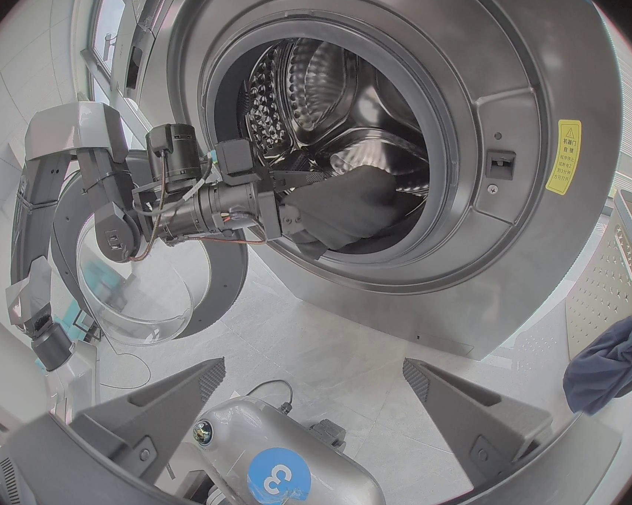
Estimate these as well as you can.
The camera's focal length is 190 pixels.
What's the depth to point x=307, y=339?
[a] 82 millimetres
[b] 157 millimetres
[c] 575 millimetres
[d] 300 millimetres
c
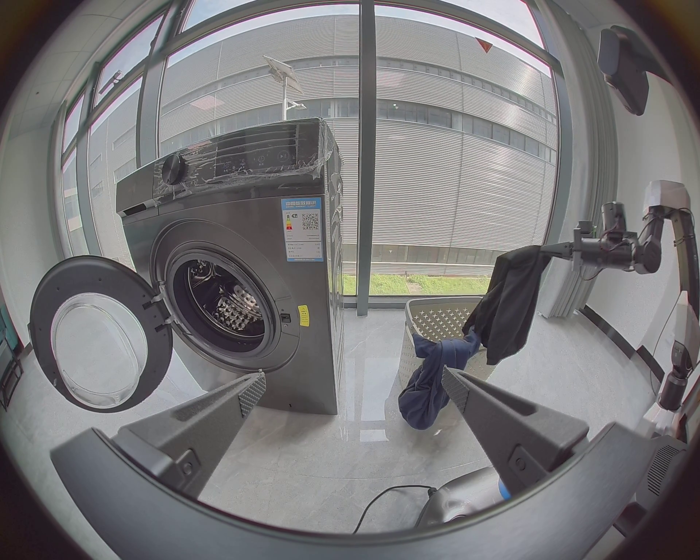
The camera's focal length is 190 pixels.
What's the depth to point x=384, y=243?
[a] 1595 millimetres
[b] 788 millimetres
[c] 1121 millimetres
c
